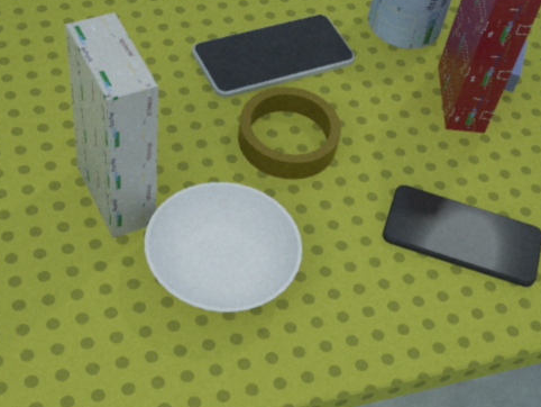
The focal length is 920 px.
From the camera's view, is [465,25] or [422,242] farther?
[465,25]

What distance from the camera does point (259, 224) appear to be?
0.803m

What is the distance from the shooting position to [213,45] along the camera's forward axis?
942 mm

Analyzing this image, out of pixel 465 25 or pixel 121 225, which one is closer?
pixel 121 225

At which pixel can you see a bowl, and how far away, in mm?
(222, 246), 796 mm

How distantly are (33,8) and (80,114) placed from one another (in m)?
0.255

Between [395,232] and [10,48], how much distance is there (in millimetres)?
419

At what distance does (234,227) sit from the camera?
0.807m

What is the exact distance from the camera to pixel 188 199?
31.29 inches

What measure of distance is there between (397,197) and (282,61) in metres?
0.197

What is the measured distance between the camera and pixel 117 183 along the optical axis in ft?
2.424

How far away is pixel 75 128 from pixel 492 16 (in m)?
0.371

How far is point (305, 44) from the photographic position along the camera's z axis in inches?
37.73

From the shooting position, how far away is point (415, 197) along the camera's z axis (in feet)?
2.785

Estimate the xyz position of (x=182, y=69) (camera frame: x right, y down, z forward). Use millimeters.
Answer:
(-88, -134, 928)

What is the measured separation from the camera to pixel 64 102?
34.75 inches

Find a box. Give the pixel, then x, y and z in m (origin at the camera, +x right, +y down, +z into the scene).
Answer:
(113, 121), at (-0.115, -0.060, 0.682)

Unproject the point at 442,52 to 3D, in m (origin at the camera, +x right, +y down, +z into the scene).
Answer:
(0.178, -0.156, 0.956)
